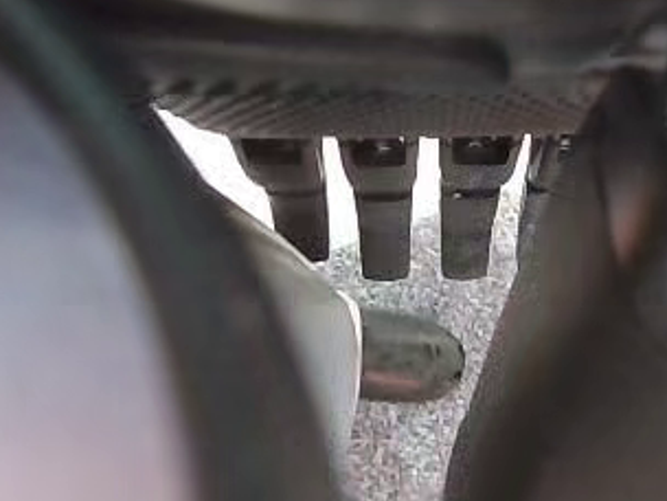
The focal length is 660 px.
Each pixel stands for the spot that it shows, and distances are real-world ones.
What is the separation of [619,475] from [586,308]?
17mm

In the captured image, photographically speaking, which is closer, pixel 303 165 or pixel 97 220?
pixel 97 220

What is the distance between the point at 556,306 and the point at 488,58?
0.025 m

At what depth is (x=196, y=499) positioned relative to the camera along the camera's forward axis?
0.066m

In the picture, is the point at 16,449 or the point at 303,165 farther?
the point at 303,165

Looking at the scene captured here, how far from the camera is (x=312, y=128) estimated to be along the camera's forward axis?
0.288ft

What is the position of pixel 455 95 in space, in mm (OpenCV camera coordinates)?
(13, -17, 72)

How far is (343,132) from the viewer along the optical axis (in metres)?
0.088

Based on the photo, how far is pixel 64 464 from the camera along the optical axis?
2.51 inches

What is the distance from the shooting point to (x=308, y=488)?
7.6 centimetres

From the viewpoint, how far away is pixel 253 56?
6.9cm

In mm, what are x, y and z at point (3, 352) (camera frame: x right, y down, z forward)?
(-30, 10, 65)

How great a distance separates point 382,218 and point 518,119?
9.4cm

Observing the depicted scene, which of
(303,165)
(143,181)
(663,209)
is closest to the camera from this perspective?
(663,209)

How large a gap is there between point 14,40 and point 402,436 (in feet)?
1.773

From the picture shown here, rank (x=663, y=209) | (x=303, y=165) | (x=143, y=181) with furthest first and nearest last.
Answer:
(x=303, y=165), (x=143, y=181), (x=663, y=209)

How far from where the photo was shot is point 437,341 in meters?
0.548

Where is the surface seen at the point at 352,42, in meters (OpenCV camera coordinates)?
(0.002, -0.019, 0.064)

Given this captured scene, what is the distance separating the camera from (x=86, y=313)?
0.067 meters

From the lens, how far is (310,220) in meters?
0.153

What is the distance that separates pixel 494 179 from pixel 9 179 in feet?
0.299
